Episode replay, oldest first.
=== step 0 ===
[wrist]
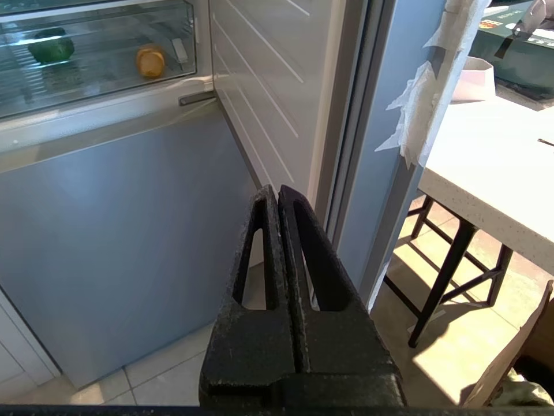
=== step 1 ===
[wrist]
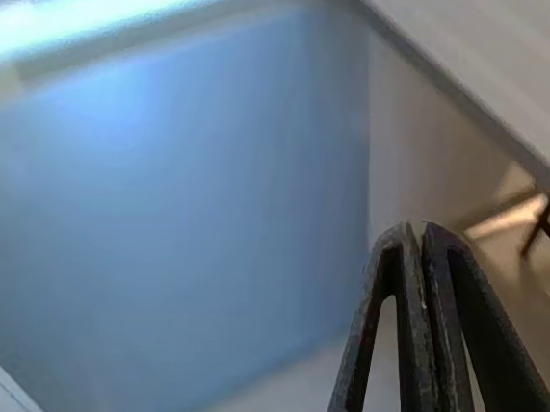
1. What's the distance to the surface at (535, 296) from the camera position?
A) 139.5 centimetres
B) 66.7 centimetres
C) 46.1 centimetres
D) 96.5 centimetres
A
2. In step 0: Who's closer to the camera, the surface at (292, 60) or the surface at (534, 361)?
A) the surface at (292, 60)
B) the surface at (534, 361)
A
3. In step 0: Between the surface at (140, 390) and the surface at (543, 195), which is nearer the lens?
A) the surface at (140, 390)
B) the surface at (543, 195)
B
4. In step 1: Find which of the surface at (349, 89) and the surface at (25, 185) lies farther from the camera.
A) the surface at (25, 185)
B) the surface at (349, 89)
B
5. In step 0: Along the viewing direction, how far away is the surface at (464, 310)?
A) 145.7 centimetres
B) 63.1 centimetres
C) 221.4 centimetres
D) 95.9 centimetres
A
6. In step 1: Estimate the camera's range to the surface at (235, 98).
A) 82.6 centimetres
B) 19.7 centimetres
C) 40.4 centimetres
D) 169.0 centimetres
A
